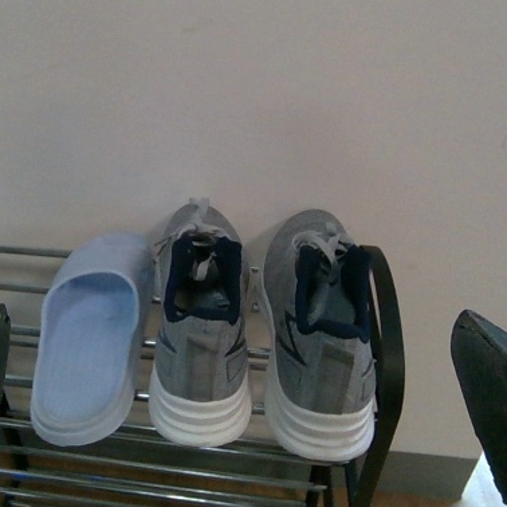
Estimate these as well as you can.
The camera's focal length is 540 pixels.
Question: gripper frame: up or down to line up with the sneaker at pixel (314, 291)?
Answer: Down

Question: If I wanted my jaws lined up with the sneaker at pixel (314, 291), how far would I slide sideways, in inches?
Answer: Right 3.6 in

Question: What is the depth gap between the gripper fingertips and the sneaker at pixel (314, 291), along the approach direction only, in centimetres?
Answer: Approx. 25.5 cm

